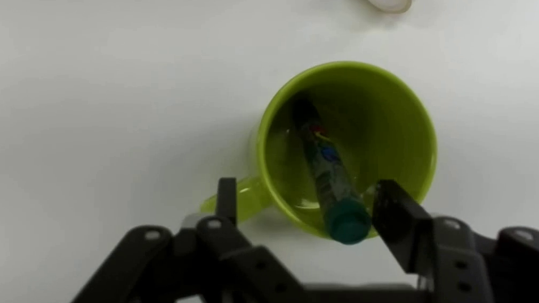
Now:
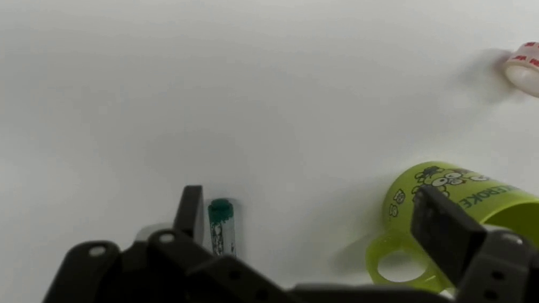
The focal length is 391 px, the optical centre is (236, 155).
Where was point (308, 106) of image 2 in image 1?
[137, 36]
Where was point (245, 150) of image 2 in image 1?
[68, 87]
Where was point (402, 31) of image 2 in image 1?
out of view
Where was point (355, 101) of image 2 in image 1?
[191, 30]
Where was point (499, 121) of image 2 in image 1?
[368, 49]
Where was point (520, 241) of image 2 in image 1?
on the gripper
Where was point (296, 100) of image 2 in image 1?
[122, 30]
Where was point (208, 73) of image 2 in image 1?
[24, 4]
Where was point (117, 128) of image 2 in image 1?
out of view
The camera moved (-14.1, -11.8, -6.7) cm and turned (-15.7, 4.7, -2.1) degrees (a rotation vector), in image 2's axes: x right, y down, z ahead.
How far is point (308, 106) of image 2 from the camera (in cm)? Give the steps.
In image 1: (137, 36)
Lens distortion: small
Corrected for the turn = (137, 36) rotated by (15.7, -4.7, 2.1) degrees = (93, -106)
Disparity in x = 93 − 308 = -215 px
Pixels from centre = 93 − 236 = -143 px
Depth = (focal length × move right − pixels from centre × move ahead) / disparity = (391 × (-14.1) − (-143) × (-6.7)) / (-215) = (-5513.1 − 958.1) / (-215) = -6471.2 / (-215) = 30.1 cm
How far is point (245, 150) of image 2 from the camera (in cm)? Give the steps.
In image 1: (68, 87)
Lens distortion: small
Corrected for the turn = (68, 87) rotated by (15.7, -4.7, 2.1) degrees = (15, -46)
Disparity in x = 15 − 245 = -230 px
Pixels from centre = 15 − 236 = -221 px
Depth = (focal length × move right − pixels from centre × move ahead) / disparity = (391 × (-14.1) − (-221) × (-6.7)) / (-230) = (-5513.1 − 1480.7) / (-230) = -6993.8 / (-230) = 30.4 cm
